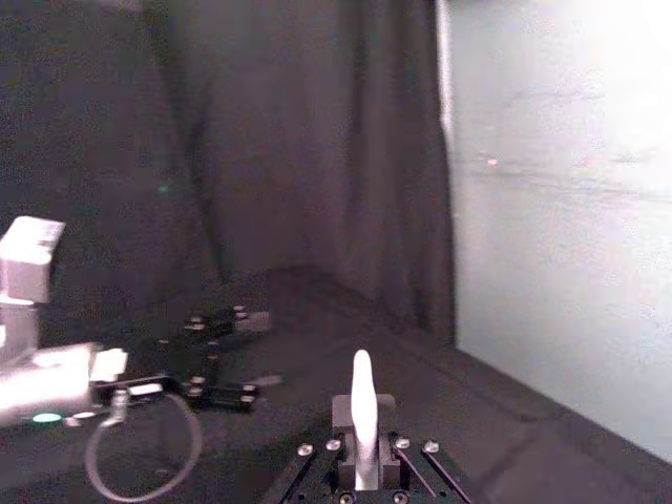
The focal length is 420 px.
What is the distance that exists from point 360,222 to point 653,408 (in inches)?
23.27

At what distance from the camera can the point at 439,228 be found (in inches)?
33.54

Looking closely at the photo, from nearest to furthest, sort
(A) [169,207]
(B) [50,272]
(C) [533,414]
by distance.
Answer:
1. (B) [50,272]
2. (C) [533,414]
3. (A) [169,207]

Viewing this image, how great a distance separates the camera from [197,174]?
2.494ft

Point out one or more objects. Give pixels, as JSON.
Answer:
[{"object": "spoon handle", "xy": [360, 400]}]

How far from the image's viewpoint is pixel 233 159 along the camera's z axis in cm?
78.0

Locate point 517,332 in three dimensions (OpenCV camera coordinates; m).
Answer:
(0.363, 0.160, 0.823)

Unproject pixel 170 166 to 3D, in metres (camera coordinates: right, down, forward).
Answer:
(-0.294, -0.153, 0.733)

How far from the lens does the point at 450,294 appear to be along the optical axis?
0.91 metres

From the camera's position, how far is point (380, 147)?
826 millimetres

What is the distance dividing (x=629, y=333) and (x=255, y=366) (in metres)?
0.57

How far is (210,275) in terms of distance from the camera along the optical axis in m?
0.83

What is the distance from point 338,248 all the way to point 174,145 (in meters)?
0.38

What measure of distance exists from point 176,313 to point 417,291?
0.50 meters

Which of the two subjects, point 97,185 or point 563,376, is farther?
point 563,376

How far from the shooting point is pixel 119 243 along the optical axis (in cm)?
73.5

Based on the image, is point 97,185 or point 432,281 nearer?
point 97,185

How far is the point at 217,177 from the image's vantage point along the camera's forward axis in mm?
779
